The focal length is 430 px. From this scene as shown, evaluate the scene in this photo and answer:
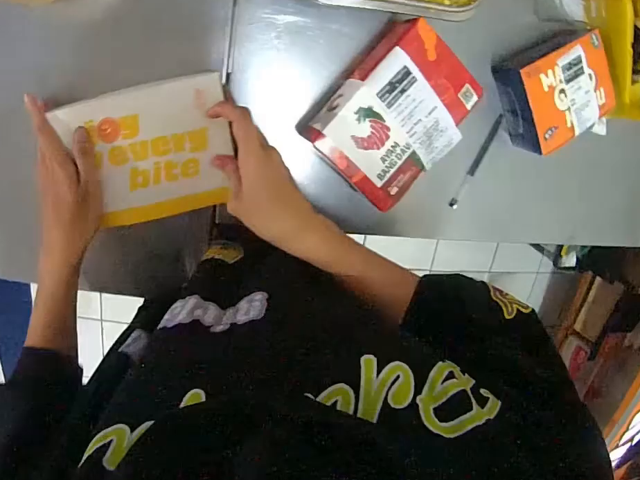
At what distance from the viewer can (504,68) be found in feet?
1.531

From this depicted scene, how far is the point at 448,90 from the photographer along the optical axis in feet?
1.341

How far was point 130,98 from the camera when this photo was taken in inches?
13.41

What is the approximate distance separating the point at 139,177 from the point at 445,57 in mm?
326

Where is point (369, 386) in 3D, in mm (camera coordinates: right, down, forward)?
(31, 85, 238)

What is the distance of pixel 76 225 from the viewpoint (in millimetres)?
329

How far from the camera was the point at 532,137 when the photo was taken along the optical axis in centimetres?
47.4

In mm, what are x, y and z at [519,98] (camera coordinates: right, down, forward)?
(251, -160, 459)

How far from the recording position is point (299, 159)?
1.522ft

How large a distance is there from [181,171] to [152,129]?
4.8 cm

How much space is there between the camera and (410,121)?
40.7 cm

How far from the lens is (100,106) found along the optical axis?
1.100ft

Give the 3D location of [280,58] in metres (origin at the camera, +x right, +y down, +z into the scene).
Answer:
(-0.037, -0.189, 0.419)

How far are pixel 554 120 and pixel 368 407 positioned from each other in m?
0.417

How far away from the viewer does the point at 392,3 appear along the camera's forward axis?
1.191 feet
